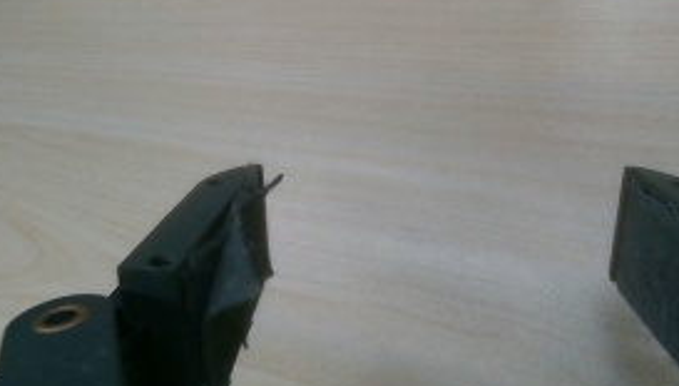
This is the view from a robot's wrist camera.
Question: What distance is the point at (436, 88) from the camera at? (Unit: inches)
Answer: 6.5

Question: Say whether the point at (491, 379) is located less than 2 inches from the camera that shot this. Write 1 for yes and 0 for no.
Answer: 0

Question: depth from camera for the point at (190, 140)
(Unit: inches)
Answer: 7.5

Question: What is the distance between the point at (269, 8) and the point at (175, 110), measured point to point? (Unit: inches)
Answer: 2.1

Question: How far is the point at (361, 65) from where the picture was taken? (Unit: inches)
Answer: 7.1

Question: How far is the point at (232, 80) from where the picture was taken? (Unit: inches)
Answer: 7.8

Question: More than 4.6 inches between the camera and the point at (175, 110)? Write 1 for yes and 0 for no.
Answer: 1

